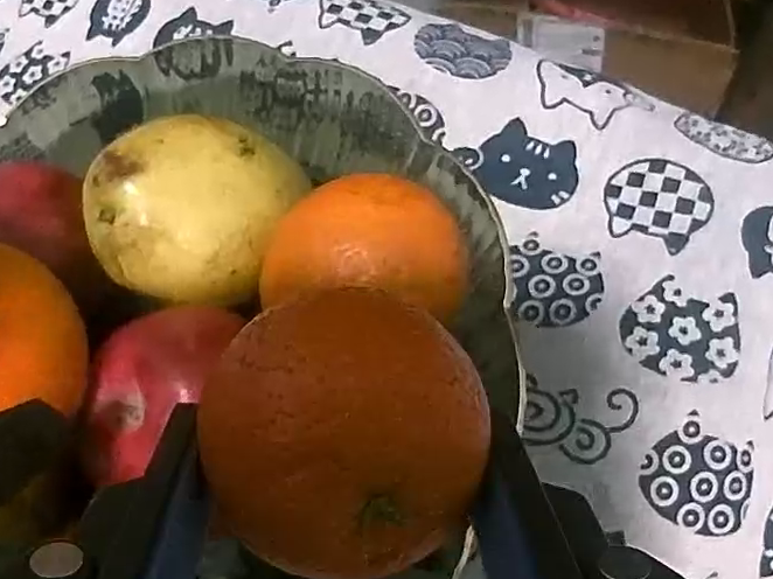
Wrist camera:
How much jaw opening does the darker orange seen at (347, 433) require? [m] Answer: 0.041 m, roughly.
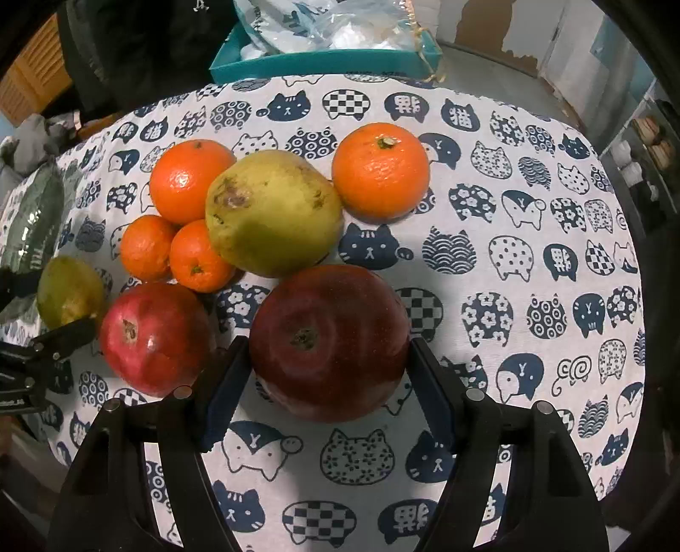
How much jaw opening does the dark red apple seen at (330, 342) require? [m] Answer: 0.063 m, roughly.
